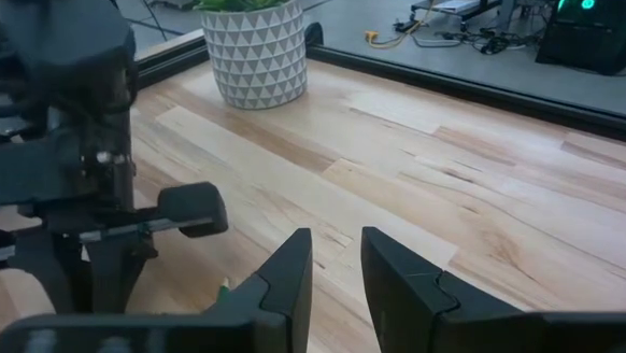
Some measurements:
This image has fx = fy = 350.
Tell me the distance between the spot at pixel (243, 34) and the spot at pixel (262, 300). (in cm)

40.1

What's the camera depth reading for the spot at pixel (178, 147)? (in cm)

42.4

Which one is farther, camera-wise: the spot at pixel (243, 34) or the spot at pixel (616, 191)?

spot at pixel (243, 34)

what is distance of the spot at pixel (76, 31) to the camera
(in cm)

19.5

